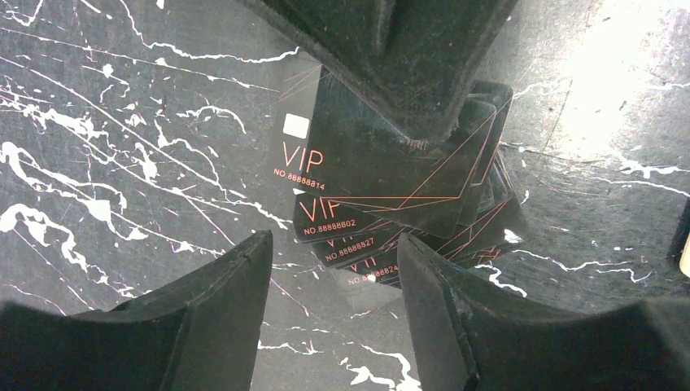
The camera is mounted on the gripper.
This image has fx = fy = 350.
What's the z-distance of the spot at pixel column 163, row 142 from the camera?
About 0.184 meters
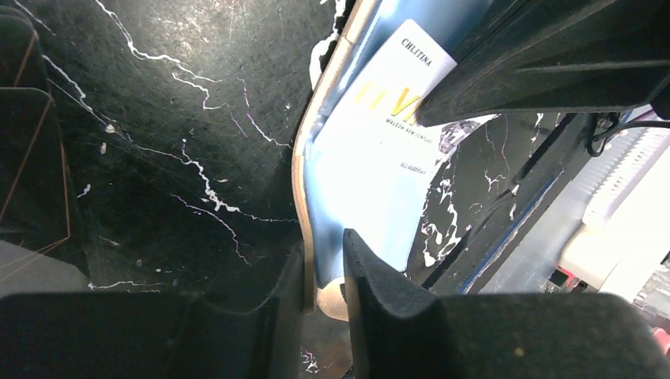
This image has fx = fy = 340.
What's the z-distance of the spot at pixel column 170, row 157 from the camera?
About 0.099 meters
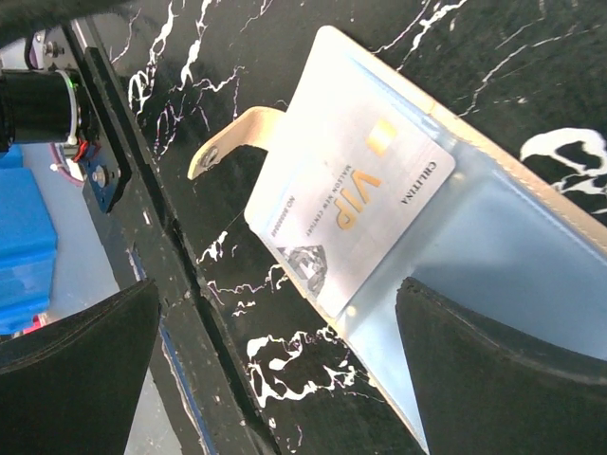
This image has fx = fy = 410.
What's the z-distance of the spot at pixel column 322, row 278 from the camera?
About 0.183 meters
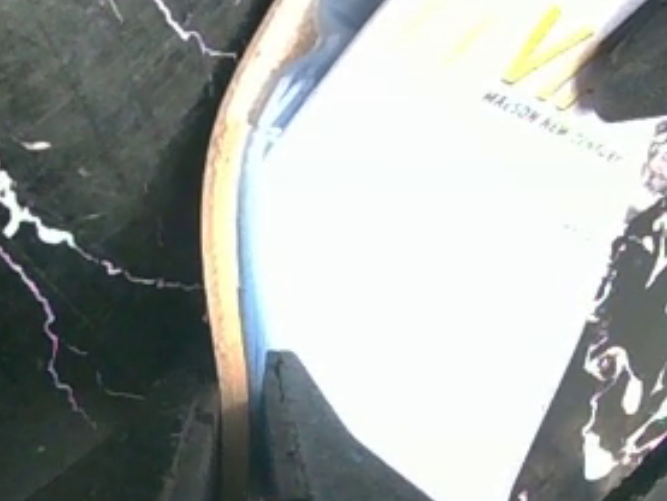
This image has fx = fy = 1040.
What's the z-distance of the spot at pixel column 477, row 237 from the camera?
About 0.167 meters
